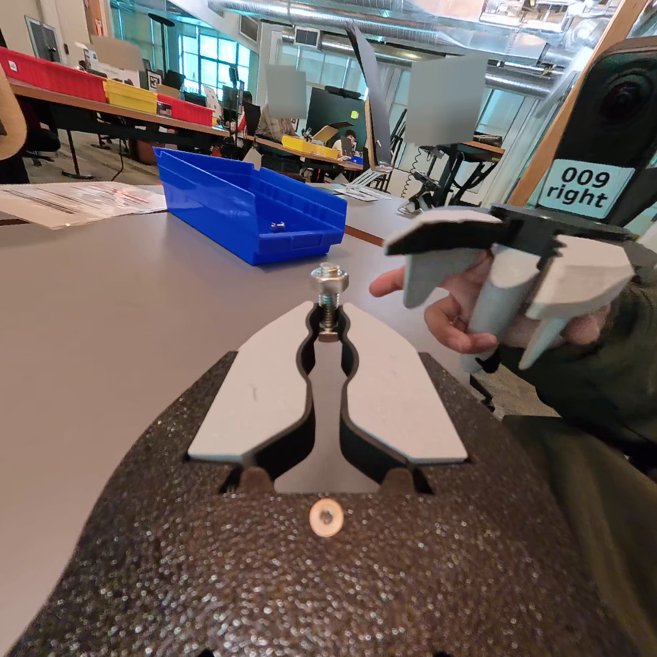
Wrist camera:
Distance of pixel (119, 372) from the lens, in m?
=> The camera is 0.210 metres from pixel (119, 372).
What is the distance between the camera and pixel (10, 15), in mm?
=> It's about 4367 millimetres away.
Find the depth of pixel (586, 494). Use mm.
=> It's about 186 millimetres away.
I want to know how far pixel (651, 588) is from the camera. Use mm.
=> Its depth is about 141 millimetres.
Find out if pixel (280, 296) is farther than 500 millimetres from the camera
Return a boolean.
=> False
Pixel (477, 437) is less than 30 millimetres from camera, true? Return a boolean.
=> False
